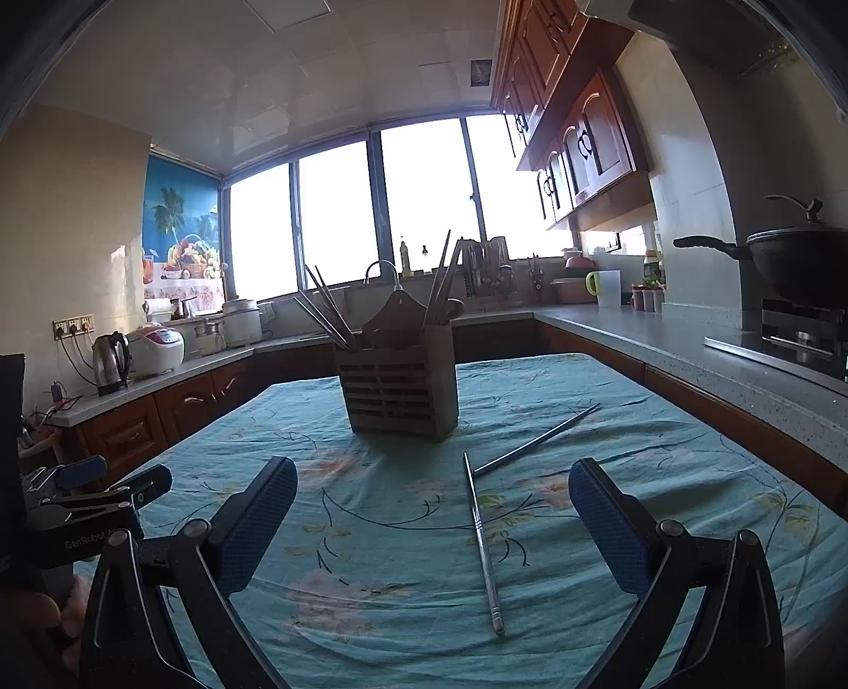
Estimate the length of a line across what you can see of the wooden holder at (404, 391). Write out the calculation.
Real size ≈ 15.5 cm
Edge pixels: (342, 391), (455, 379)
Size in pixels = sqrt((455 - 342)^2 + (391 - 379)^2) = 114 px
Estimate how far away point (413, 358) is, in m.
0.374
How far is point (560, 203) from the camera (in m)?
1.483
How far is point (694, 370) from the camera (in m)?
0.334
